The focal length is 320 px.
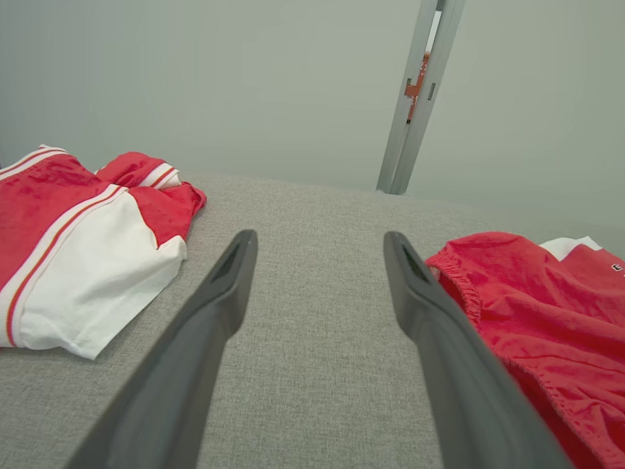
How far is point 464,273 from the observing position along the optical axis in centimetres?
26.8

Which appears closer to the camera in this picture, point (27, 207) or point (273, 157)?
point (27, 207)

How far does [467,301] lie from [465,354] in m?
0.193

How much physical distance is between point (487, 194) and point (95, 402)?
0.847 meters

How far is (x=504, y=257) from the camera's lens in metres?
0.277

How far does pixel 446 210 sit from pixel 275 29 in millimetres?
477

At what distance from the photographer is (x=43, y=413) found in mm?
173

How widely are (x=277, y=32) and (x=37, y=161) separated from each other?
508mm

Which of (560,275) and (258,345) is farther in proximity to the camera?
(560,275)

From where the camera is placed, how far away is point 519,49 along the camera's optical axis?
61.2cm

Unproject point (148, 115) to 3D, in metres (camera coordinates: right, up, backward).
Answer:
(-0.367, 0.266, -0.690)

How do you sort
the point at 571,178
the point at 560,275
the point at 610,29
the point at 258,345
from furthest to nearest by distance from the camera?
the point at 571,178
the point at 610,29
the point at 560,275
the point at 258,345

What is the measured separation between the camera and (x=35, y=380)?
0.608 ft

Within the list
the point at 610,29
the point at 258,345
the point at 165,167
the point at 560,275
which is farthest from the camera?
the point at 610,29

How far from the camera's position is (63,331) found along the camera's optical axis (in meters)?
0.189

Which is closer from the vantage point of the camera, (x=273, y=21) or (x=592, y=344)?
(x=592, y=344)

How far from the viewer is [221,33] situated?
0.604m

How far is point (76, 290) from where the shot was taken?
0.199 meters

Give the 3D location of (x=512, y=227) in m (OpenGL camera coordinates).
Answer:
(0.267, 0.010, -0.423)

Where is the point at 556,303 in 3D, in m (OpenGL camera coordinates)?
(0.197, -0.056, -0.254)

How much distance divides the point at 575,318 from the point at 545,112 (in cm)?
63.2

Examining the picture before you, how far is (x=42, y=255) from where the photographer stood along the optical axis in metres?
0.214

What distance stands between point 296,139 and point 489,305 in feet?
1.868
